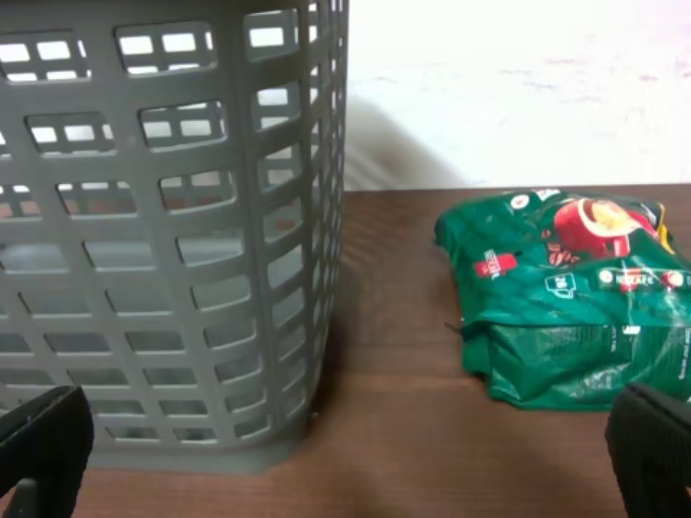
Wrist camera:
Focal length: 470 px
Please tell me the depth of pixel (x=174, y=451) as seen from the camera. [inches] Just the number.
10.4
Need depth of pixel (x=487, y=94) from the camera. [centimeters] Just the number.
54.7
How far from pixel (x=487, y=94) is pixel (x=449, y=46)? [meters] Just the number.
0.071
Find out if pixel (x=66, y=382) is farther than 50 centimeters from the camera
No
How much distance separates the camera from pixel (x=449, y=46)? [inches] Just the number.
20.6
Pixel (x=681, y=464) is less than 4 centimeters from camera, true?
No
